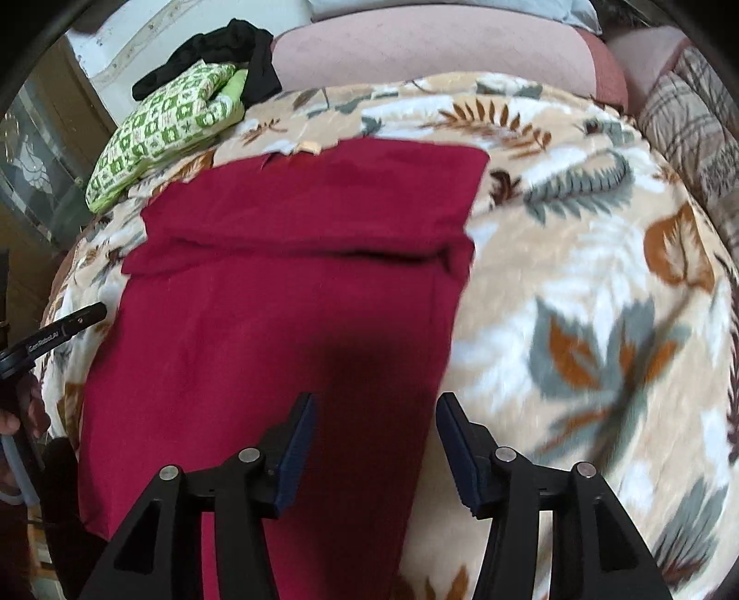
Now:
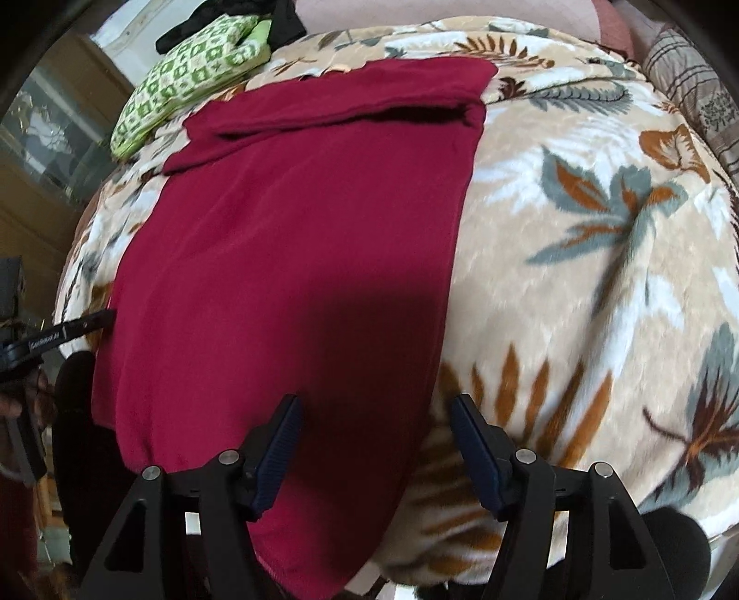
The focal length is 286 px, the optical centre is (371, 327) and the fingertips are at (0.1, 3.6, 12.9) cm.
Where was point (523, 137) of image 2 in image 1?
[515, 283]
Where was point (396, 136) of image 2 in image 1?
[364, 285]
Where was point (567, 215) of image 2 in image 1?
[552, 405]
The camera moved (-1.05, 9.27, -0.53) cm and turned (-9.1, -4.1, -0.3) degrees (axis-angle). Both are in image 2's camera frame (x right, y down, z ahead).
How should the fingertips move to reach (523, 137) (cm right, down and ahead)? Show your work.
Match in image 1: (515, 283)
Lens distortion: too large to triangulate
Depth ≈ 16.1 cm
Right of the camera ≈ 11.8 cm
Down from the camera ≈ -14.8 cm
From the fingertips = (right, down, depth) - fingertips = (11.8, -14.8, 16.1) - (0.1, 3.6, 12.9) = (11.7, -18.4, 3.2) cm
Is that point where the fingertips would close? no
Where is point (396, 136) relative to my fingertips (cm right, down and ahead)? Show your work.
Match in image 1: (364, 285)
Lens distortion: too large to triangulate
Depth ≈ 18.4 cm
Right of the camera ≈ 1.9 cm
Down from the camera ≈ -14.8 cm
From the fingertips = (right, down, depth) - fingertips = (1.9, -14.8, 18.4) - (0.1, 3.6, 12.9) = (1.8, -18.4, 5.5) cm
Is that point where the fingertips would close? no
